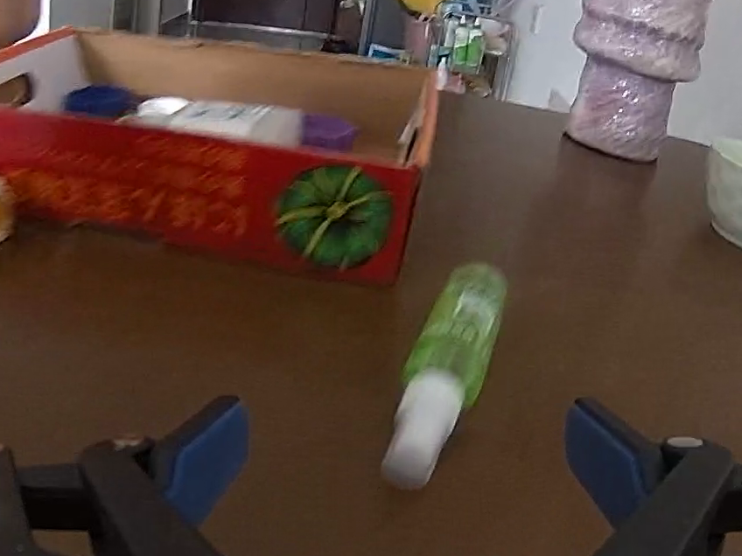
False or true: from the camera, it is false that the green spray bottle near 450,358 is right of the purple cap near 332,134?
(a) true
(b) false
b
A bar sliding in from the right side of the image would reach which one last, the purple cap near 332,134 or the green spray bottle near 450,358?
(a) the green spray bottle
(b) the purple cap
b
If the robot must leave behind whichever item appears nearer the top of the photo, which of the purple cap near 332,134 or the green spray bottle near 450,358 does it take?
(a) the green spray bottle
(b) the purple cap
a
A scanner reads this picture one horizontal line at a time, beginning with the bottom line. Which of the green spray bottle near 450,358 or the purple cap near 332,134 does it reach first?
(a) the green spray bottle
(b) the purple cap
a
Would the purple cap near 332,134 need a longer hook than the green spray bottle near 450,358 to pull it in to the camera?
(a) no
(b) yes
b
